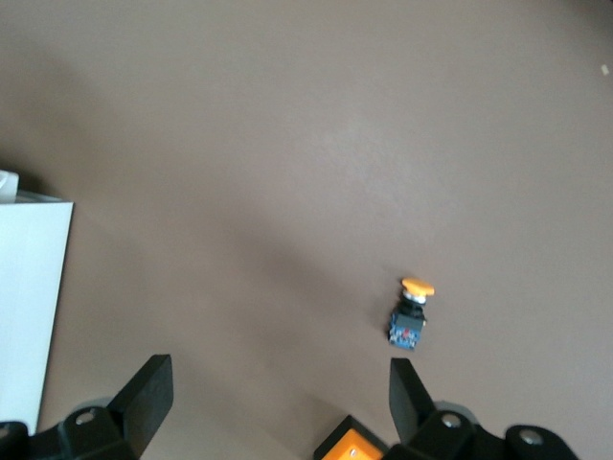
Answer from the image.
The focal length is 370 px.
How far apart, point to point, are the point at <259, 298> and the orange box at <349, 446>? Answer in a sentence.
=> The segment joining the point at <259, 298> and the orange box at <349, 446> has a length of 8.0 inches.
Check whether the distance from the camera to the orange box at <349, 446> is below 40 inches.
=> yes
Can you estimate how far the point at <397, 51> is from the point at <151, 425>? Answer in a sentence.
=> The distance separating the point at <151, 425> and the point at <397, 51> is roughly 17.7 inches.
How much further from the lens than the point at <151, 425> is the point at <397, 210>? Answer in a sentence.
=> In this image, the point at <397, 210> is behind the point at <151, 425> by roughly 12.9 inches.
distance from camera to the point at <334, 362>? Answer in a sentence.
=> From where the picture was taken, the point at <334, 362> is about 18.8 inches away.
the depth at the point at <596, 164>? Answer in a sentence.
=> The distance from the camera to the point at <596, 164> is 17.2 inches.
